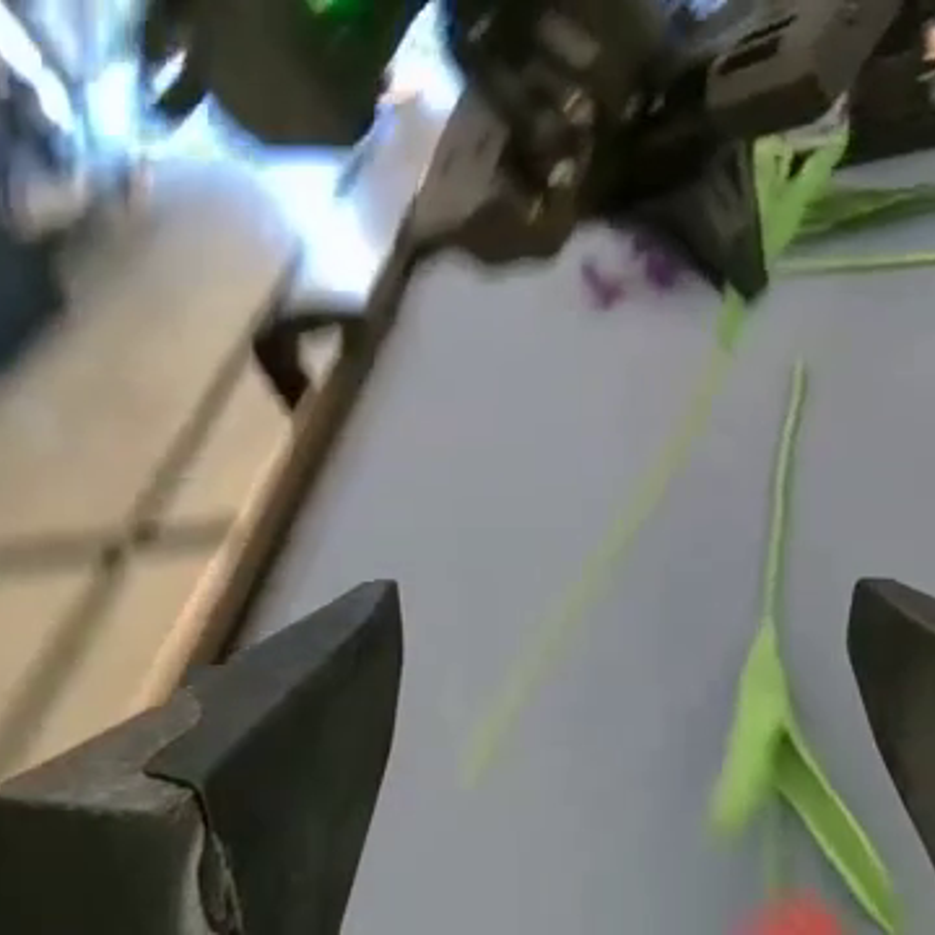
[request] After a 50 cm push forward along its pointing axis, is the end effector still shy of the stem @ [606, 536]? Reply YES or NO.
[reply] NO.
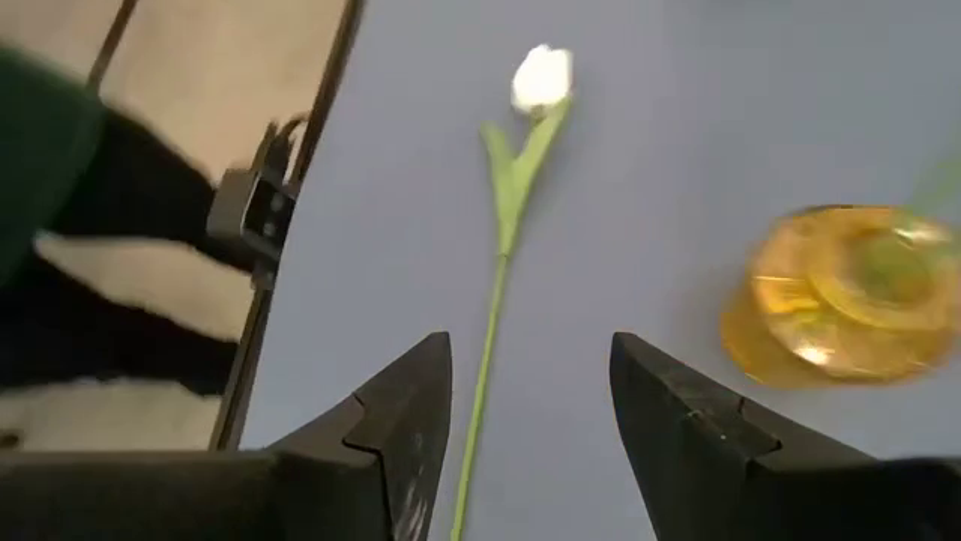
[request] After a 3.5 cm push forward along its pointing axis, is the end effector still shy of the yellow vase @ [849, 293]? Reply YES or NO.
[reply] YES.
